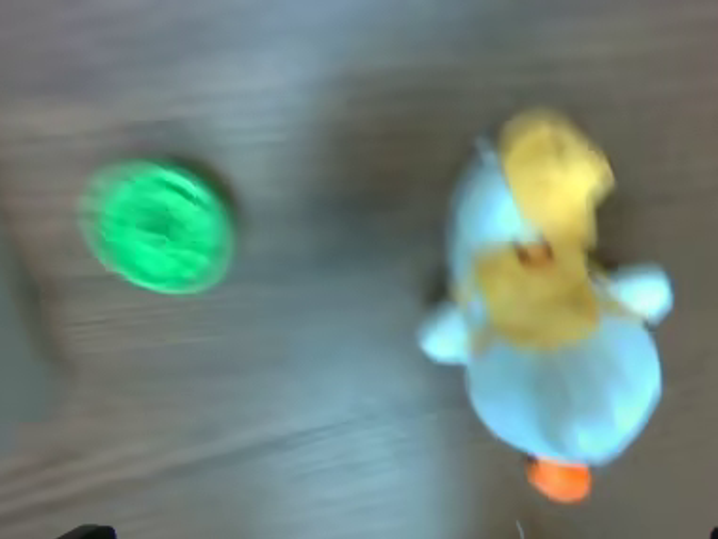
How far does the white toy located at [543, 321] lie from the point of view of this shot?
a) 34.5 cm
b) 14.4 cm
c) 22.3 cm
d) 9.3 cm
c
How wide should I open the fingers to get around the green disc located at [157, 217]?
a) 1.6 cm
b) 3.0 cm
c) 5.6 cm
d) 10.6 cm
c
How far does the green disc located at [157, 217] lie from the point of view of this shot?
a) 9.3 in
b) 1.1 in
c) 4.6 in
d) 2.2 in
a
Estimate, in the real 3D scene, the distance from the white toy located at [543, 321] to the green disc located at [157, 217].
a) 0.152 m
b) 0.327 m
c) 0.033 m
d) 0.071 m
a
